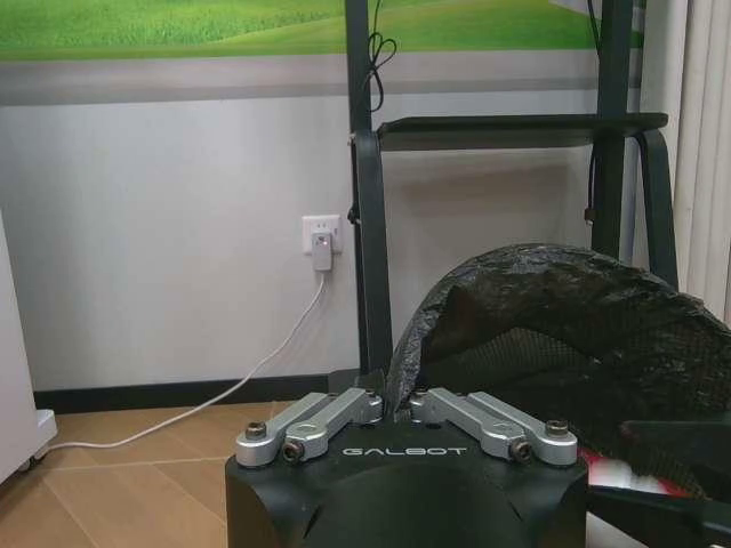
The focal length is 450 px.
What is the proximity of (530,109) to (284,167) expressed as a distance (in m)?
0.554

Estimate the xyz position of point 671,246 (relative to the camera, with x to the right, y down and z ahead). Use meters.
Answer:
(0.536, -0.064, 0.781)

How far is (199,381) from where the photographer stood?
1.040 m

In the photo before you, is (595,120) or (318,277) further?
(318,277)

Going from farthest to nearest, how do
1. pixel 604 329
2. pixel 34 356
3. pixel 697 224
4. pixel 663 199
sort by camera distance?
pixel 34 356, pixel 697 224, pixel 663 199, pixel 604 329

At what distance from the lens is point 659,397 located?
25.6 centimetres

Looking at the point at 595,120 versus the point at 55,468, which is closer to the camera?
the point at 595,120

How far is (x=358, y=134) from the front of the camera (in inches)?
29.68

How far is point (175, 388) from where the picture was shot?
1.034 metres

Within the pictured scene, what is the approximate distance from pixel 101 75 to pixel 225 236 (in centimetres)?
40.7

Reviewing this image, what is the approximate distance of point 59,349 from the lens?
1010 mm

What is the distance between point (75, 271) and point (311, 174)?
55.9 cm

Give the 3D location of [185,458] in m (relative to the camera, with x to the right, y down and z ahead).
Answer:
(-0.339, 0.331, 0.840)

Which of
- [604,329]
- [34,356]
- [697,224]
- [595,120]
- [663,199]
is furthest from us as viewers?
[34,356]

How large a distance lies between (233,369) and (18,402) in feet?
1.331

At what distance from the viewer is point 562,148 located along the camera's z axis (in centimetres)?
100.2

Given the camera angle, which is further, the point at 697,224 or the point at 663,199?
the point at 697,224

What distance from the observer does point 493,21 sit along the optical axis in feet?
3.103

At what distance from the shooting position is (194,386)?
1036 millimetres

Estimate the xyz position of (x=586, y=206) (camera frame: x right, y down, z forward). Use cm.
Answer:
(51.0, -17.7, 103.2)

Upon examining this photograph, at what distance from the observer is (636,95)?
0.982 metres

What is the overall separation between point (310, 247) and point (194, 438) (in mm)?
463

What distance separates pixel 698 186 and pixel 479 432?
1005mm
